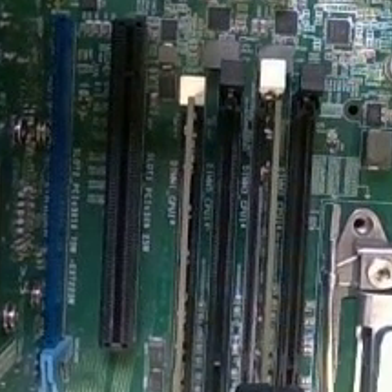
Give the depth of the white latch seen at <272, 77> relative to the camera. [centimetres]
18.2 centimetres

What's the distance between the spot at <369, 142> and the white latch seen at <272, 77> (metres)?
0.036 metres

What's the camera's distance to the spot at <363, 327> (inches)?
7.8 inches

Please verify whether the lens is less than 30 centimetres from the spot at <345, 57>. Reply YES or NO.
YES

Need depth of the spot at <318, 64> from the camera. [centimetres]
18.2 centimetres

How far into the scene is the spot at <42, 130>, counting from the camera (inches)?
7.0 inches

